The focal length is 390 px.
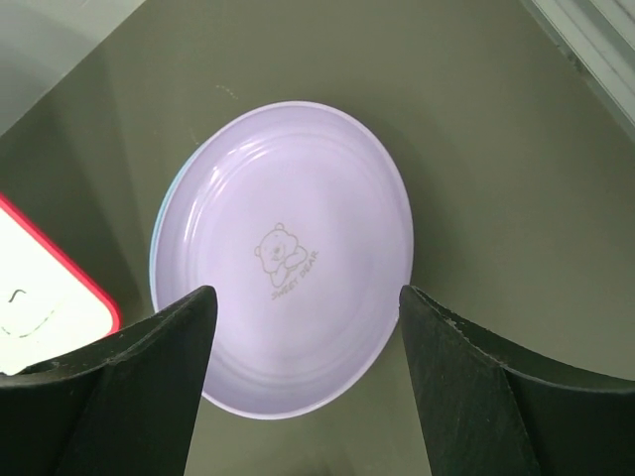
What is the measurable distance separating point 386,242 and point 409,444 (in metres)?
0.12

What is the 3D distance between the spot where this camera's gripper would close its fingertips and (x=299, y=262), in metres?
0.11

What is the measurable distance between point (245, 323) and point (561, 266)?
0.20m

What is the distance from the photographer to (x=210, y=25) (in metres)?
0.35

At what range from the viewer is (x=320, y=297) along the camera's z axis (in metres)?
0.25

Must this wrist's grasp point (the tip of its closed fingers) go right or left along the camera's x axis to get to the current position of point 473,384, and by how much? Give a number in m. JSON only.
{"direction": "right", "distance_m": 0.036}

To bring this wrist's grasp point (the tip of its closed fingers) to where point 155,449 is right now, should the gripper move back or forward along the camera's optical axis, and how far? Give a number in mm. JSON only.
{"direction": "back", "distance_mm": 58}

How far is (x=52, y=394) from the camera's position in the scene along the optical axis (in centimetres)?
5.5

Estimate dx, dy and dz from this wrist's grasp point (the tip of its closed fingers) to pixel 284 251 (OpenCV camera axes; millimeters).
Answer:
(-19, -13, 116)

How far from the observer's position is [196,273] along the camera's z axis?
29.2cm

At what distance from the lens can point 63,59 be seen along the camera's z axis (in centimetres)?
41.6

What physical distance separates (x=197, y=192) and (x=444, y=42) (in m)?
0.20

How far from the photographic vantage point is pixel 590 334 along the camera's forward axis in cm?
19.9

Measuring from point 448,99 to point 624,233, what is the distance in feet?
0.41

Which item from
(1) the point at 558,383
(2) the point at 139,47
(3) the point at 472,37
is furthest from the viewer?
(2) the point at 139,47

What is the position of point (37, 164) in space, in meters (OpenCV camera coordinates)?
(-0.313, -0.086, 0.429)

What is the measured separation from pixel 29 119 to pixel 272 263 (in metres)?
0.39

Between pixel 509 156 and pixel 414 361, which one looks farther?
pixel 509 156

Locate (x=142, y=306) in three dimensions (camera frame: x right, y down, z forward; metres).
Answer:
(-0.149, 0.056, 0.330)

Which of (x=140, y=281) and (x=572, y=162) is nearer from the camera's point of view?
(x=572, y=162)

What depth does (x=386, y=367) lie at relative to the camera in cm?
24.0

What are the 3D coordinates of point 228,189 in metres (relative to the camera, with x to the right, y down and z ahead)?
(-0.066, -0.038, 0.290)

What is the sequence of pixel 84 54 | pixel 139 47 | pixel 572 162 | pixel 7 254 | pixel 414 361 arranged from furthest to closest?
pixel 84 54
pixel 139 47
pixel 7 254
pixel 572 162
pixel 414 361

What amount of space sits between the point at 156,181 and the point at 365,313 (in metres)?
0.23

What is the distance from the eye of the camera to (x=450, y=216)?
0.779ft

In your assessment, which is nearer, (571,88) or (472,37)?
(571,88)

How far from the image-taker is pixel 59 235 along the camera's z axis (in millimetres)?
393
